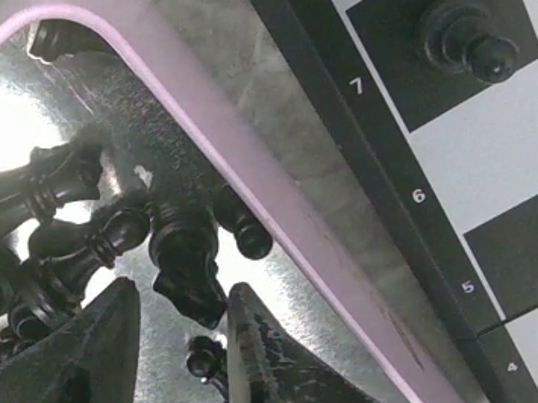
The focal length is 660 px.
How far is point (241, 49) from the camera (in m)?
0.15
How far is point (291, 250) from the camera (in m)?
0.12
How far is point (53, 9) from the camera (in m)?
0.09
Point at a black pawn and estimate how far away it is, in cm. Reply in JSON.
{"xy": [252, 244], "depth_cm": 16.0}
